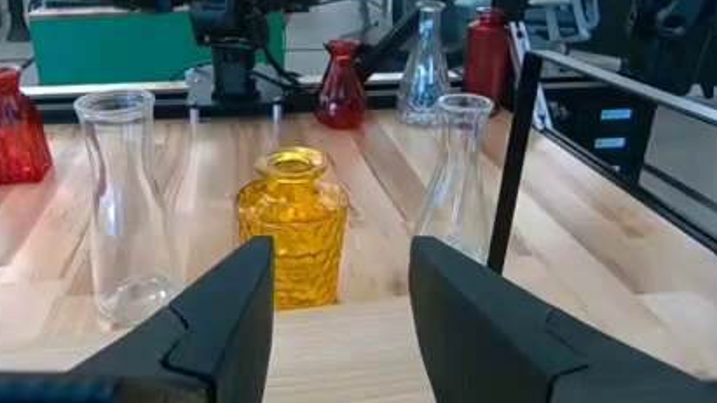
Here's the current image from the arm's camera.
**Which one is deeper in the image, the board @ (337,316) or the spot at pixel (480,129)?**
Of the spot at pixel (480,129) and the board @ (337,316), the one with the larger depth is the spot at pixel (480,129).

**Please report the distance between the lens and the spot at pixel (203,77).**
From where the picture was taken, the spot at pixel (203,77) is about 30.8 in away.

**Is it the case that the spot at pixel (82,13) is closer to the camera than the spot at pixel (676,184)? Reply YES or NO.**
YES.

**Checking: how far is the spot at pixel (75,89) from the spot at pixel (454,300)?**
Straight-line distance, the spot at pixel (75,89) to the spot at pixel (454,300): 32.4 in.

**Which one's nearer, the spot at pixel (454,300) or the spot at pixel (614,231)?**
Of the spot at pixel (454,300) and the spot at pixel (614,231), the camera is closer to the spot at pixel (454,300).

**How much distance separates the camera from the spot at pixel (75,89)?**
From where the picture was taken, the spot at pixel (75,89) is about 30.3 in away.

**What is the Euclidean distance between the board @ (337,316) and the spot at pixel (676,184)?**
In the real scene, the board @ (337,316) and the spot at pixel (676,184) are separated by 107.0 in, point to point.

